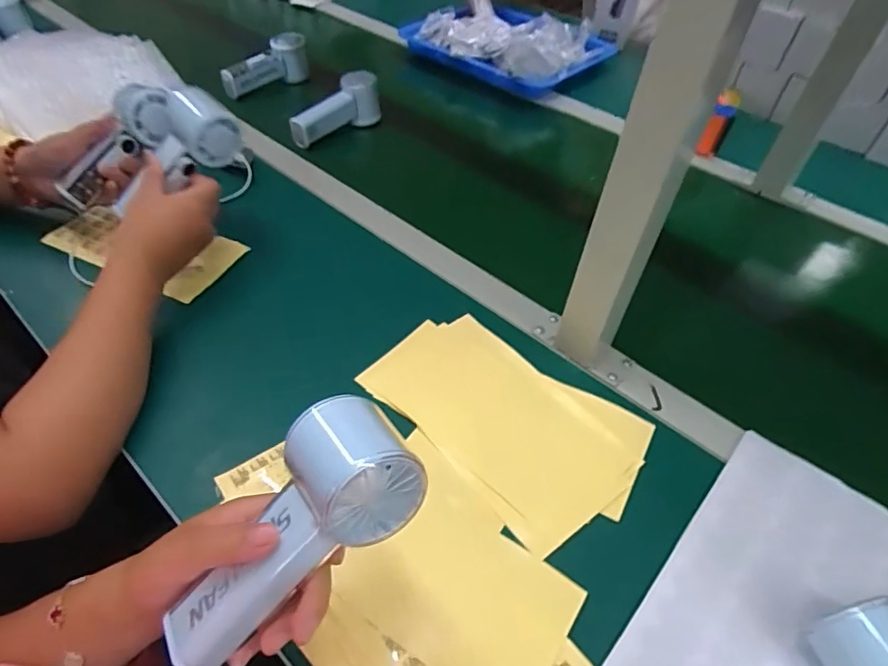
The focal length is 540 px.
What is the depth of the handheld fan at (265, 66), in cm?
90.0
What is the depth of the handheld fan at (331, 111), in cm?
80.0
